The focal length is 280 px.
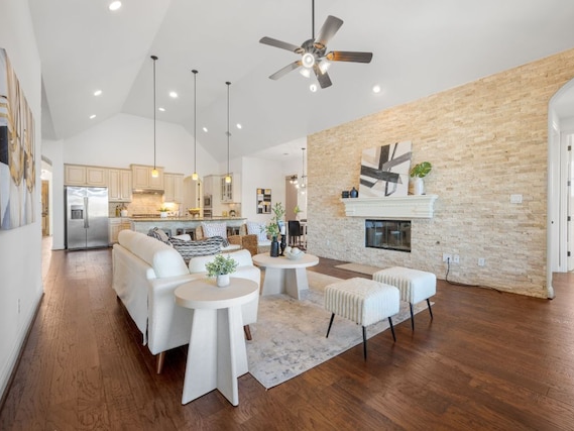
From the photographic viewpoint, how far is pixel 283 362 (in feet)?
6.93

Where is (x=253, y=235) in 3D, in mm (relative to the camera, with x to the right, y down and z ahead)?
(-714, 430, 5869)

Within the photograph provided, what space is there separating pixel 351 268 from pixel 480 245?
2089mm

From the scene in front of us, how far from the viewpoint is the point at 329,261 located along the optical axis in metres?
6.06

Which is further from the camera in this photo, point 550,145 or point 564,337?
point 550,145

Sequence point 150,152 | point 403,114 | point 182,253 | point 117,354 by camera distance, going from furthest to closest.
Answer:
1. point 150,152
2. point 403,114
3. point 182,253
4. point 117,354

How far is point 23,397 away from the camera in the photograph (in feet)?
5.54

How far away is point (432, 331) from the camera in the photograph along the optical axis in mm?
2696

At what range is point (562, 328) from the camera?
2.75 m

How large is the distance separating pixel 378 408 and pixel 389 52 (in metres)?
4.54

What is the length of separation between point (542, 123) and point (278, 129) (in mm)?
5088

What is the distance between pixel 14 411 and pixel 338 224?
18.1ft

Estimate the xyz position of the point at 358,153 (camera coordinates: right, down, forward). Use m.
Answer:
(1.48, -1.28, 5.78)

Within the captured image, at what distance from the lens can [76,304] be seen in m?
3.33

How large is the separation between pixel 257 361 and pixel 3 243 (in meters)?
1.94

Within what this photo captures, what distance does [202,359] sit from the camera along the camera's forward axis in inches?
68.9

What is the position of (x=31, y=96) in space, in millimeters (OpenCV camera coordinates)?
(-2715, -1264, 2887)

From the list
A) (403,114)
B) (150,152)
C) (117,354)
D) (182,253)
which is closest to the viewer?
(117,354)

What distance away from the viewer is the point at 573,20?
3125mm

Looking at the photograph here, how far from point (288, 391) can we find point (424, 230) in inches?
157

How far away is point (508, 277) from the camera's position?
3.96m

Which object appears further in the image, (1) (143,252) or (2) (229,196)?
(2) (229,196)

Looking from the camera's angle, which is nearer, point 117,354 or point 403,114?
point 117,354
